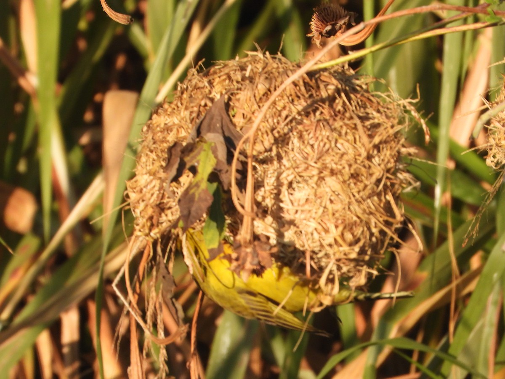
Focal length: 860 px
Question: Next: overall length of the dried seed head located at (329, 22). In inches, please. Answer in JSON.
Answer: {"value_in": 1.0}

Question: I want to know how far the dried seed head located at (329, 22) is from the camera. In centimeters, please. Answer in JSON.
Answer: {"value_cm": 40.9}

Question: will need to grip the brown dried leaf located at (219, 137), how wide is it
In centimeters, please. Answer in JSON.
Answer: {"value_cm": 2.6}

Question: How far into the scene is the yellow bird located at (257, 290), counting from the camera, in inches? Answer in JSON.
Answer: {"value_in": 17.7}

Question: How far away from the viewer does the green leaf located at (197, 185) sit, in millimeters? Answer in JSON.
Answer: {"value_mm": 404}

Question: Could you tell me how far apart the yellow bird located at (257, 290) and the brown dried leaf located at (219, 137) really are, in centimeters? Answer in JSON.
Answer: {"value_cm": 8.9}

